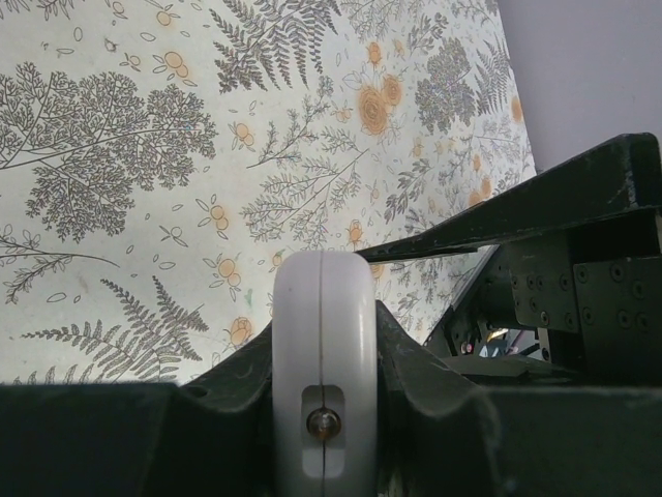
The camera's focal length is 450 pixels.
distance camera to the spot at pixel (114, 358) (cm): 24
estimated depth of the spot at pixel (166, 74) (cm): 27
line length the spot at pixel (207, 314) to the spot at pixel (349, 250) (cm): 14
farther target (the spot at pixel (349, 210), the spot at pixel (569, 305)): spot at pixel (349, 210)
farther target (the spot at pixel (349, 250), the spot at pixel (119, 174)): spot at pixel (349, 250)
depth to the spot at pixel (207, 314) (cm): 28
